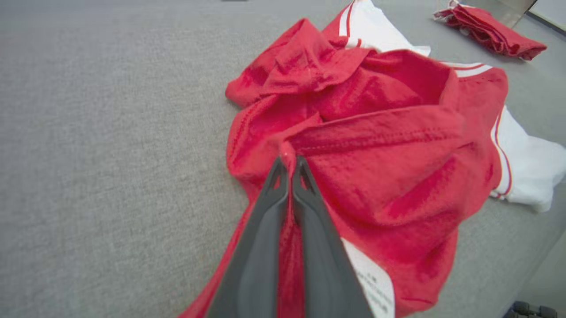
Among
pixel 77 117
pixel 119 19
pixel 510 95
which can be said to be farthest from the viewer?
pixel 510 95

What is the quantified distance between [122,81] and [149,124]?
0.056 metres

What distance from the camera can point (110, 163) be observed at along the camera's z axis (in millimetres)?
136

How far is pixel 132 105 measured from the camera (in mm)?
164

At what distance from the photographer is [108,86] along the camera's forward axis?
0.562 ft

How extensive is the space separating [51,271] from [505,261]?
1.004 ft

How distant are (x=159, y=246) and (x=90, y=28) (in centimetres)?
25.2

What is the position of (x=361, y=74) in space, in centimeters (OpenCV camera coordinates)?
(6.2, -6.0, 16.7)

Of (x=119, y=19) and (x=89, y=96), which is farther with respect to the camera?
(x=119, y=19)

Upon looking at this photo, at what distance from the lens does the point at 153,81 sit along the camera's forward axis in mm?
182

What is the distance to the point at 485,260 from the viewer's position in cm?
15.8

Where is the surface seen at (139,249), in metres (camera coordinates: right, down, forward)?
(-0.078, 0.054, 0.114)

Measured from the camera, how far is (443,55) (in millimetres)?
314

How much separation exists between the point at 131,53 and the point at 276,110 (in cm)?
15.9

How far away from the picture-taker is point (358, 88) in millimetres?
162

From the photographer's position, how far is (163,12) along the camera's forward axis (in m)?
0.262

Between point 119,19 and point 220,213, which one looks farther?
point 119,19
